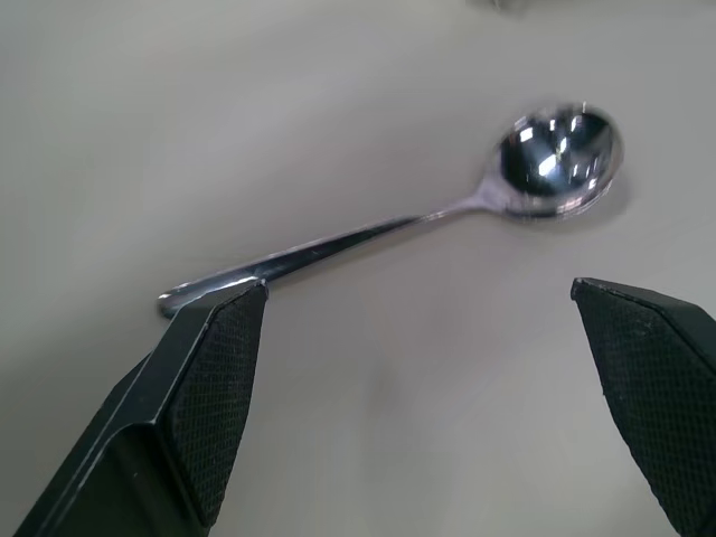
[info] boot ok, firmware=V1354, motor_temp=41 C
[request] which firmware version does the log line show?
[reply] the log line shows firmware version V1354.
[request] please estimate depth for pixel <563, 225>
[reply] 17.3 cm
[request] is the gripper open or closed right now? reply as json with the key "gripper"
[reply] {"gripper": "open"}
[request] Tell me how far into the scene the spoon seen at <446, 212> sits, measured from the camera.
[reply] 17.7 cm
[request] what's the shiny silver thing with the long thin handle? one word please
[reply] spoon
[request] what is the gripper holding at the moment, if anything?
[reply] nothing, it's empty
